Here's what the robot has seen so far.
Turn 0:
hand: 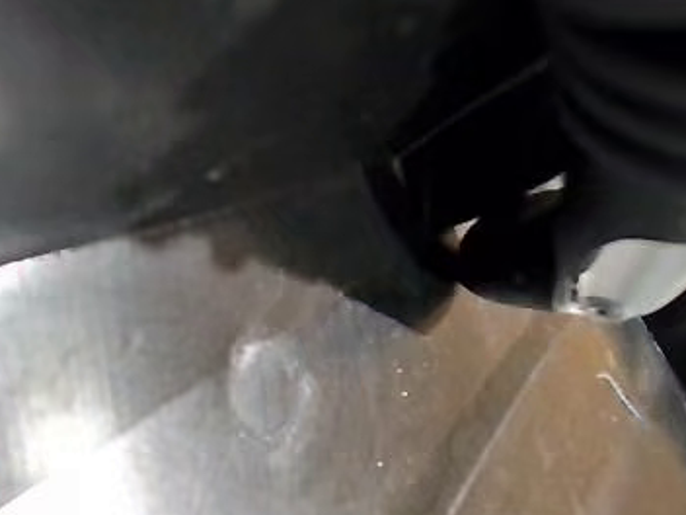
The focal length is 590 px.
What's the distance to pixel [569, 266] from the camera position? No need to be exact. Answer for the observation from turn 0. 0.08 meters or so.
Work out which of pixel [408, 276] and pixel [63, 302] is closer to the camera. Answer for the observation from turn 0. Pixel [63, 302] is closest.
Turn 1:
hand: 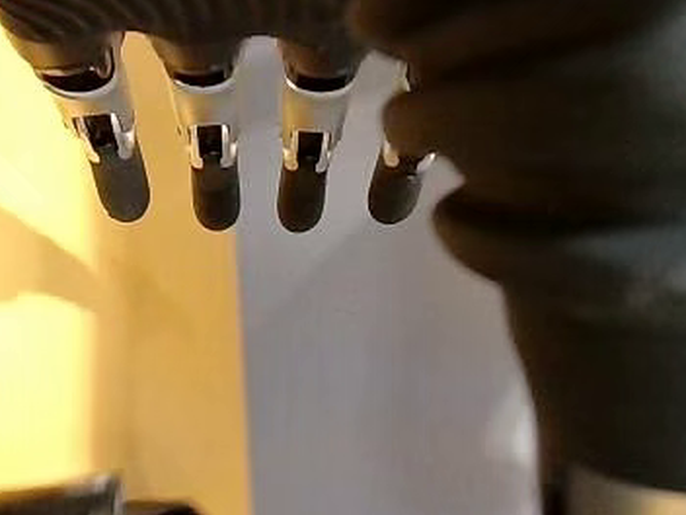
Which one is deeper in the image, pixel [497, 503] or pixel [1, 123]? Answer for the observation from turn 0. It would be pixel [497, 503].
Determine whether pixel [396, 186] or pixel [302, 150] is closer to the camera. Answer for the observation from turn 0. Pixel [302, 150] is nearer the lens.
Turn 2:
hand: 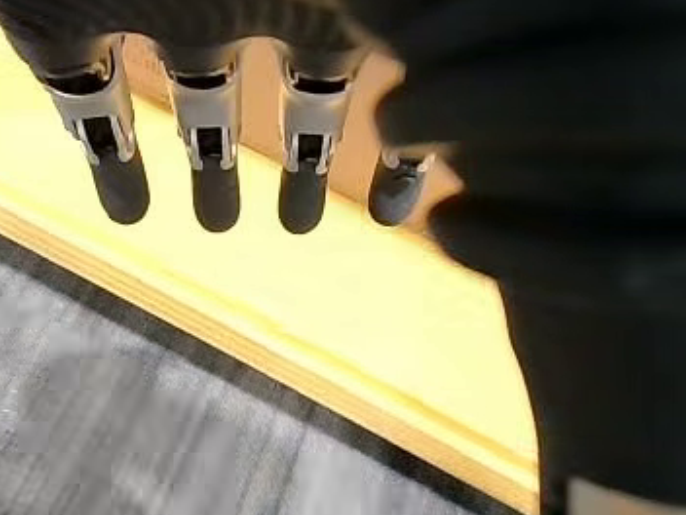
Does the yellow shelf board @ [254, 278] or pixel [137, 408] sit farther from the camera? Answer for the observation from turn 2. Pixel [137, 408] is farther.
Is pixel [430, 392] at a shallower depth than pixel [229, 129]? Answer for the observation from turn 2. no
